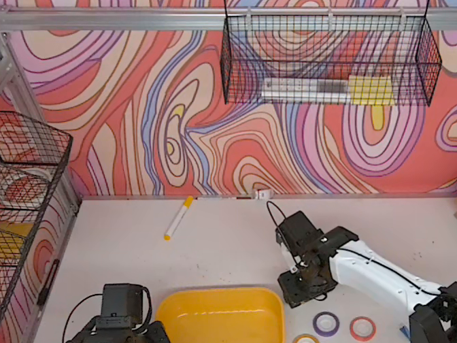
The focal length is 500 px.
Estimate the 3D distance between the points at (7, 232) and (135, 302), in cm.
20.4
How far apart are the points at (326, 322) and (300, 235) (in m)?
0.232
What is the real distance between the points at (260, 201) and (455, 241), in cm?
47.2
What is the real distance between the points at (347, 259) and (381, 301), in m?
0.081
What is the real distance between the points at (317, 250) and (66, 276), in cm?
62.4
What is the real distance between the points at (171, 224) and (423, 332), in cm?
71.8
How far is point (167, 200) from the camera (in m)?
1.241
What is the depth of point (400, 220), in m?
1.185
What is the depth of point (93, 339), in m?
0.643
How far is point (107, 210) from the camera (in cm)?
122.4
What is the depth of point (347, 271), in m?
0.744
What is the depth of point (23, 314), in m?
1.051
